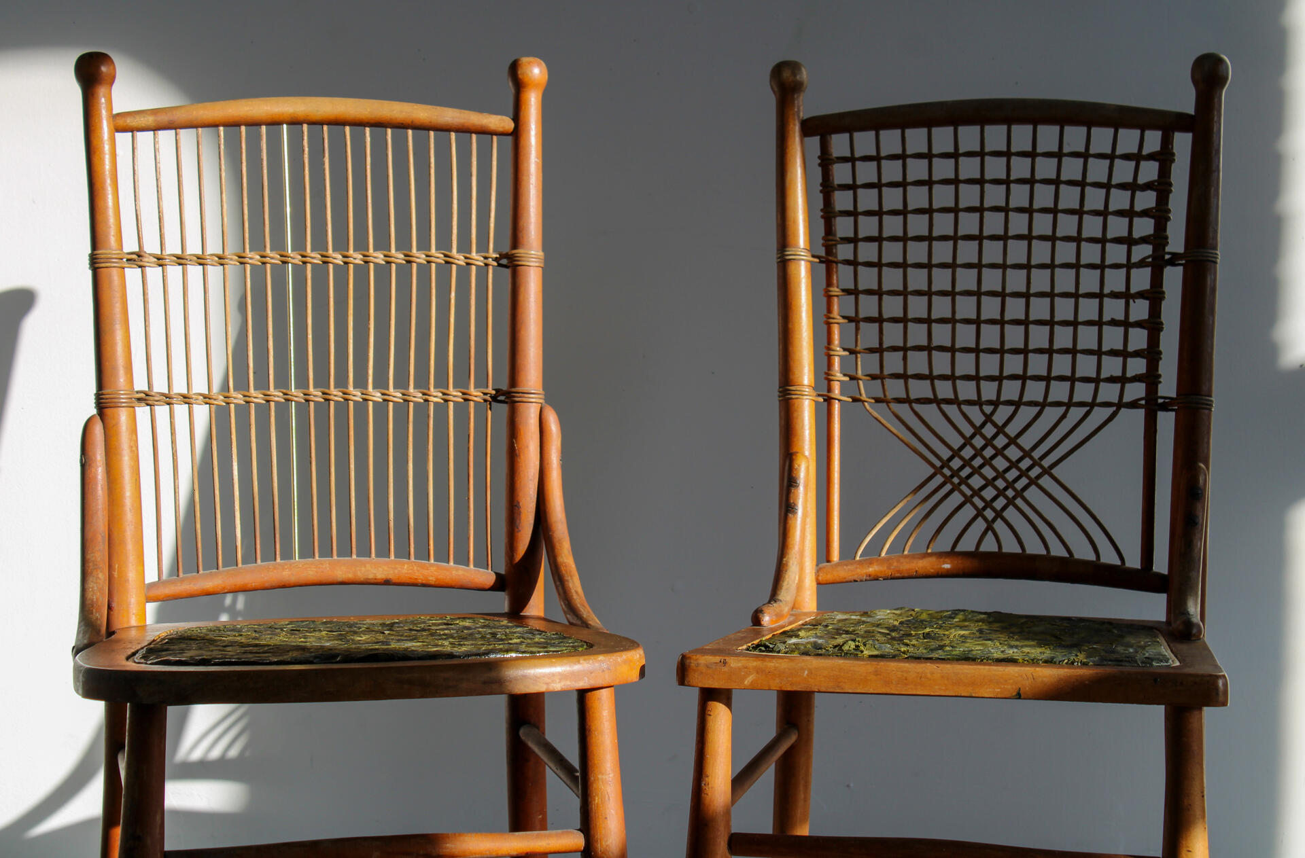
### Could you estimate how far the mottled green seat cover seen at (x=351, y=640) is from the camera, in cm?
around 110.6 cm

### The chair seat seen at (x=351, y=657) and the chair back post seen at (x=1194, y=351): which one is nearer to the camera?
the chair seat

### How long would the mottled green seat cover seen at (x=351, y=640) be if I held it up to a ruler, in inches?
around 12.7 in

